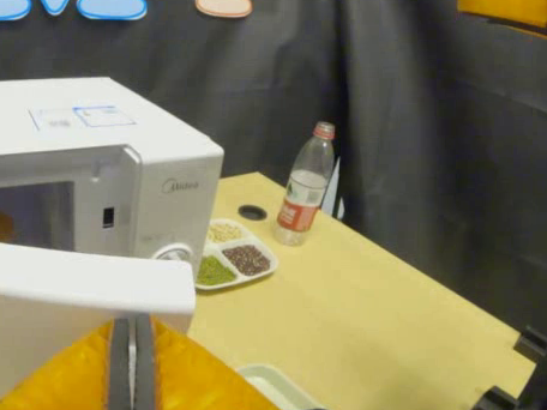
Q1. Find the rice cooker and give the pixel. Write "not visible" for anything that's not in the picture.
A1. not visible

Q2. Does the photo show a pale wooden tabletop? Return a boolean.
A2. True

